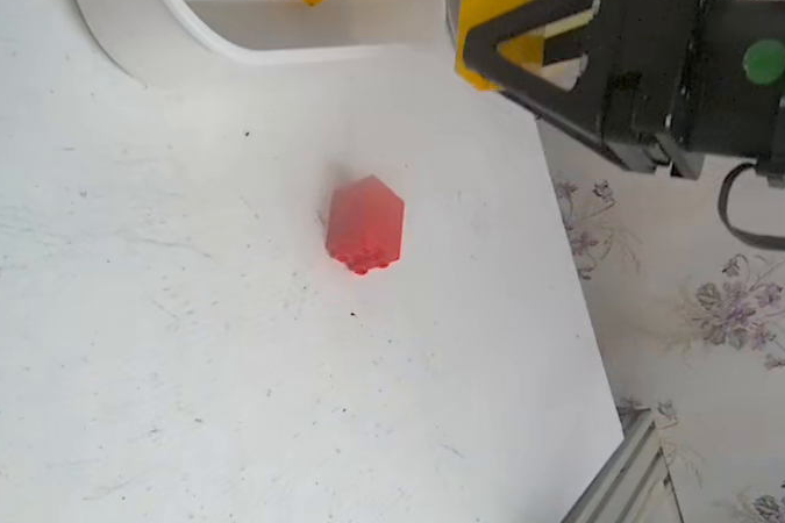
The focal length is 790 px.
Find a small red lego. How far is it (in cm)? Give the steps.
Location: (369, 212)
Edge pixels: (361, 273), (369, 176)
Apparent size = sqrt((369 - 361)^2 + (273 - 176)^2) = 97 px
Actual size ≈ 5.9 cm
Distance from the camera = focal length * actual size / apparent size = 790 * 5.9 / 97 = 48.1 cm
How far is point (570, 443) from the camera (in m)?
0.682
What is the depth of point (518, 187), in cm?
68.0
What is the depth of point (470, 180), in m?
0.615
